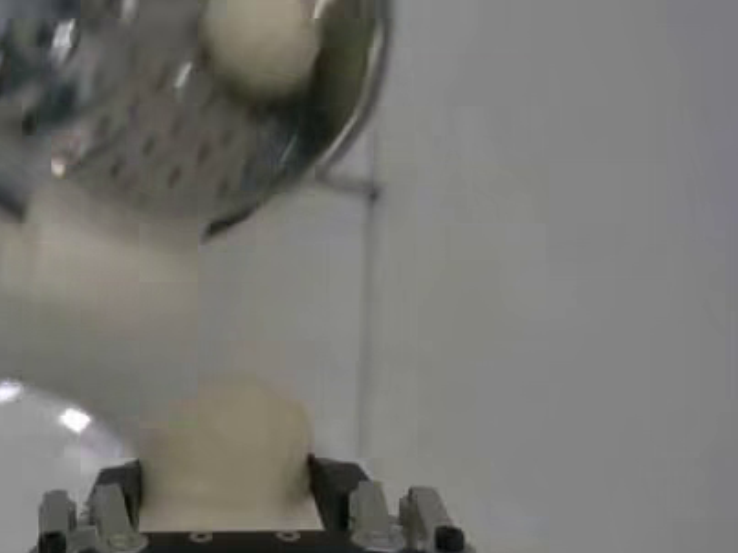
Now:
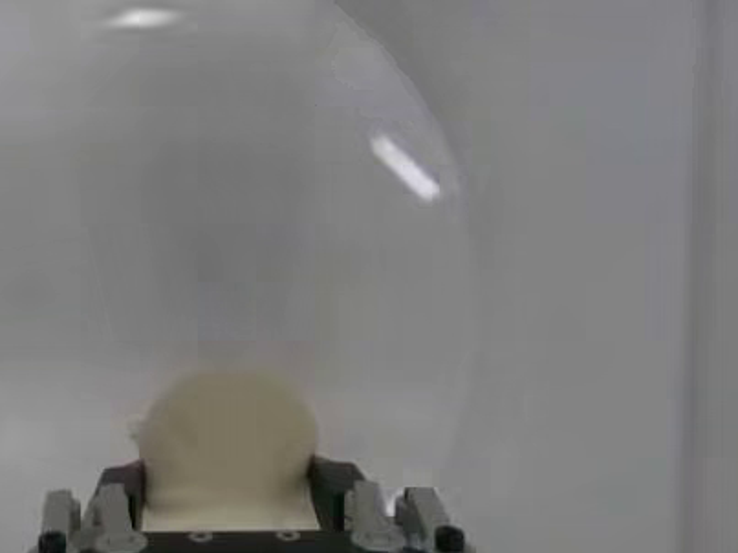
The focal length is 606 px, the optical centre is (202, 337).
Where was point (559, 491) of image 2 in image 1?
out of view
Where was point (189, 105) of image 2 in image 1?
out of view
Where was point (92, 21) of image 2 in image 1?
out of view
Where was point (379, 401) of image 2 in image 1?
out of view
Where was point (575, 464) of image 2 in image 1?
out of view
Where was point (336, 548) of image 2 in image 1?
on the gripper
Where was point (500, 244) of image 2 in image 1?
out of view
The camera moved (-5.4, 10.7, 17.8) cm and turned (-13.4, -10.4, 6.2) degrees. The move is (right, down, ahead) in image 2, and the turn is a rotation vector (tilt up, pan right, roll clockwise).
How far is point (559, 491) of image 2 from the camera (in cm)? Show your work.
Match in image 1: out of view, so can't triangulate
Depth ~ 35.9 cm
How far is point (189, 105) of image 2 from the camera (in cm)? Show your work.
Match in image 1: out of view, so can't triangulate
Depth ~ 27.0 cm
